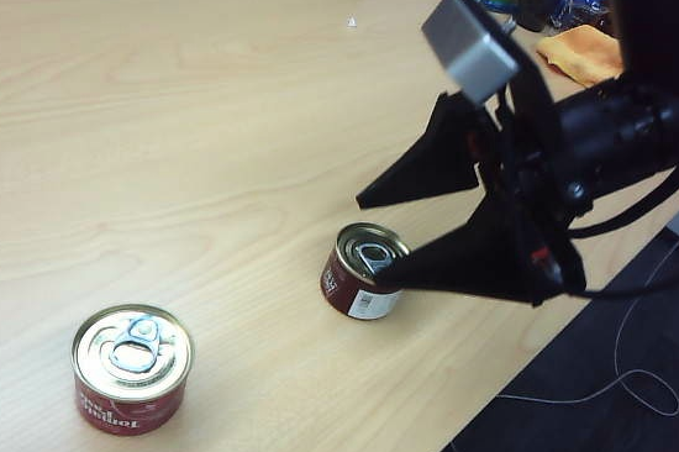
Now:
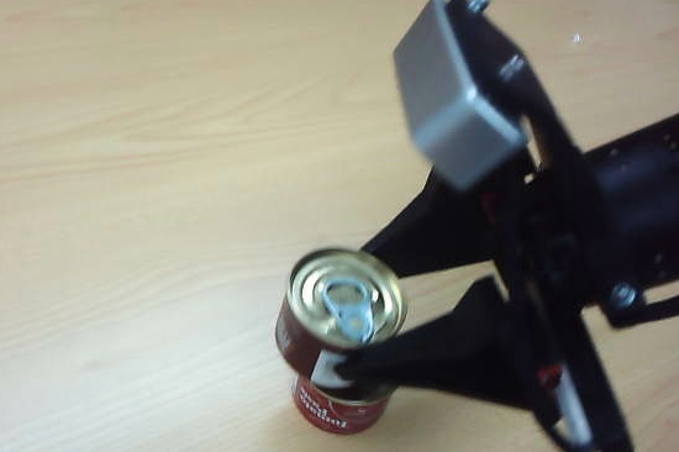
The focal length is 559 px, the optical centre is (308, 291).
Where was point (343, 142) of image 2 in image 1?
[123, 123]
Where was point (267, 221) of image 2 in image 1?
[36, 212]
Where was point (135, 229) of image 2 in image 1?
out of view
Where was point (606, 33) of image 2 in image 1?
[378, 19]
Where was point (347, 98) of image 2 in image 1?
[125, 77]
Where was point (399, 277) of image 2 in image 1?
moved
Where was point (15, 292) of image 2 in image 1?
out of view
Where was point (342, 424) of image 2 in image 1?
[134, 422]
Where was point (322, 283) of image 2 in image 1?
moved
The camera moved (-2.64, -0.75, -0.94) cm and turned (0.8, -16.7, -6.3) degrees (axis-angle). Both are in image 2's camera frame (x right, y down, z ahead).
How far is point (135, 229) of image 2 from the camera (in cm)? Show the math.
In image 1: out of view, so can't triangulate
Depth by eye ≈ 37.5 cm
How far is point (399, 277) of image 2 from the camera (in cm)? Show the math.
In image 1: it moved, so can't triangulate
Depth by eye ≈ 28.8 cm
